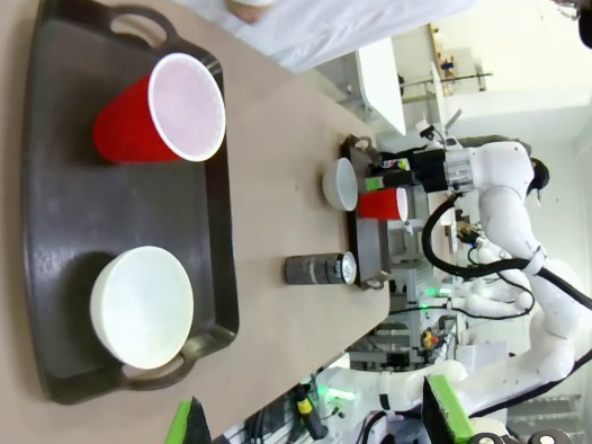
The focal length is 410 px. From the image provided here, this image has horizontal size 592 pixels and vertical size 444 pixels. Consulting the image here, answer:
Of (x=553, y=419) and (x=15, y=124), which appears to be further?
(x=553, y=419)

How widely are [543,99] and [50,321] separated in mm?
4490

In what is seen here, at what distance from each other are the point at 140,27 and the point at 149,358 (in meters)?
0.381

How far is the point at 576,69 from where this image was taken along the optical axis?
367.4cm

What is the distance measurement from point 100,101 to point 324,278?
434mm

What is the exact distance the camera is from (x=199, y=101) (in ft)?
1.271

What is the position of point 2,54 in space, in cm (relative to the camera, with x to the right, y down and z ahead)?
(-26.3, -15.5, 28.0)

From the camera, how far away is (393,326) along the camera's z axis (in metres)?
2.911

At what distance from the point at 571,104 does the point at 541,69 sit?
0.793 meters

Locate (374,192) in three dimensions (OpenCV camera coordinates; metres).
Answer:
(0.204, -0.079, 1.052)

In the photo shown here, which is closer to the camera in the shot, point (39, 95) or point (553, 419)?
point (39, 95)

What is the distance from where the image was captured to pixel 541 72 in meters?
3.958

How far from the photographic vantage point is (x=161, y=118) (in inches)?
15.25

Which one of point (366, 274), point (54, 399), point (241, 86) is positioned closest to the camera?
point (54, 399)

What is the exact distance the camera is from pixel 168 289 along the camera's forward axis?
390 millimetres

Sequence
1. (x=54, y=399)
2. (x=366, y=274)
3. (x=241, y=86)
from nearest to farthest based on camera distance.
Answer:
(x=54, y=399)
(x=241, y=86)
(x=366, y=274)

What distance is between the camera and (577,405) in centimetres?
380.6

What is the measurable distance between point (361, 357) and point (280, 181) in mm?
2456

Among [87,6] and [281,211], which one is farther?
[281,211]

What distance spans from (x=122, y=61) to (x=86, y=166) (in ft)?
0.453

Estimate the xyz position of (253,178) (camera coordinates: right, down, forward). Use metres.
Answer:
(-0.070, -0.072, 0.672)

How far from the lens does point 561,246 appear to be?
4.212 meters

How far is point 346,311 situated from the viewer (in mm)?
1027
